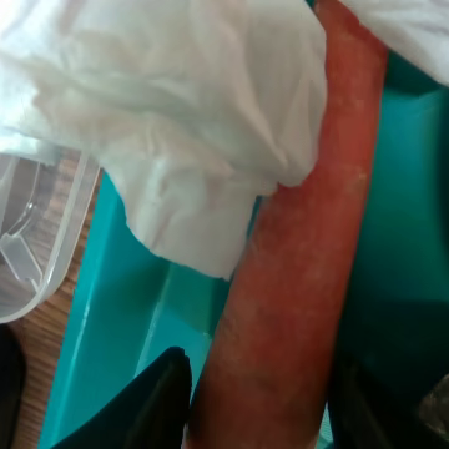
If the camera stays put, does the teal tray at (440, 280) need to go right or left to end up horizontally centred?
left
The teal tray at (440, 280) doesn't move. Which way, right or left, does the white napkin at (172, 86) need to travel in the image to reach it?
right
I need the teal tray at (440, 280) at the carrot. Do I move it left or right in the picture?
left
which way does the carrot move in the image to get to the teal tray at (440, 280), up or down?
up
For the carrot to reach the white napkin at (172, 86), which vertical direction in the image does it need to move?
up
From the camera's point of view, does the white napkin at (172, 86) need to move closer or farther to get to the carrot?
farther
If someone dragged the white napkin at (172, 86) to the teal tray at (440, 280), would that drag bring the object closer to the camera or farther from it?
farther
